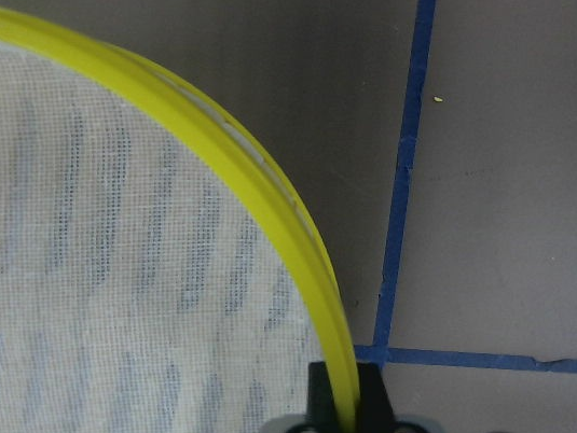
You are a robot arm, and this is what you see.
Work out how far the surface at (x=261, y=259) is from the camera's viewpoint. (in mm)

152

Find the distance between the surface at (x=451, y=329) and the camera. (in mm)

315

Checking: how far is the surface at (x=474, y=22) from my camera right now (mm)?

280

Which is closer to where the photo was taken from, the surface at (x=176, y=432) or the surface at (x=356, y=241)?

surface at (x=176, y=432)

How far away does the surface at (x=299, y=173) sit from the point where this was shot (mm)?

292

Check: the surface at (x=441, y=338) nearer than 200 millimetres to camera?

no

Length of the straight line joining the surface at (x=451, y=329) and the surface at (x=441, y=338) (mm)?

9

